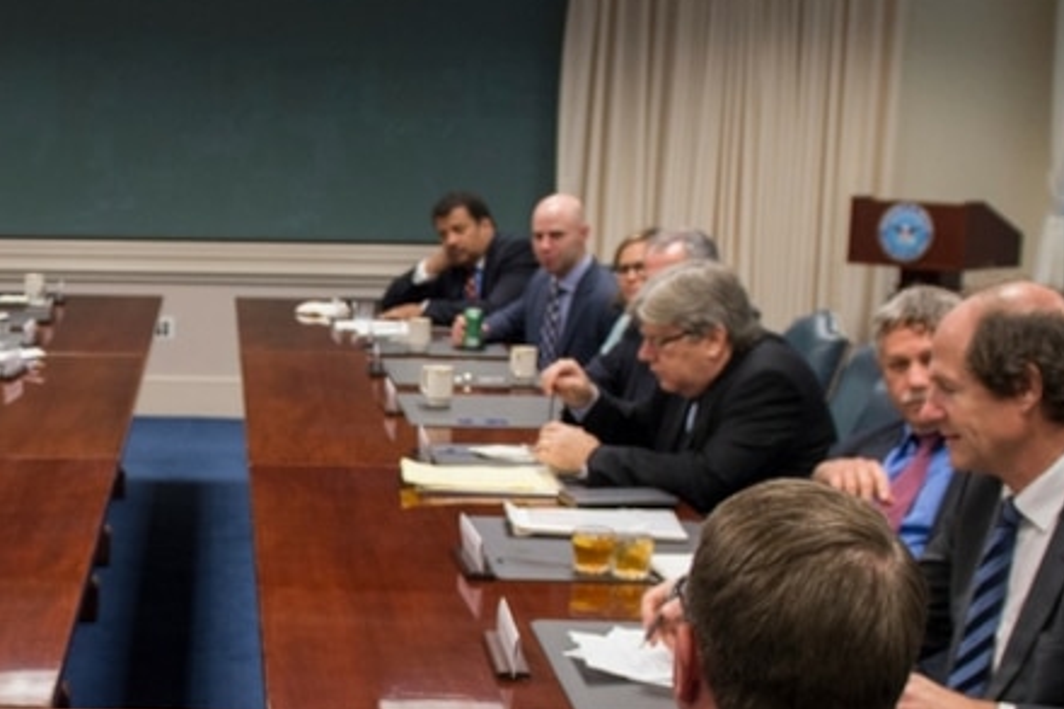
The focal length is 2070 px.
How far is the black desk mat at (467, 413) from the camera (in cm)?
523.4
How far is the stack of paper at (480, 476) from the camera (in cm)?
416.0
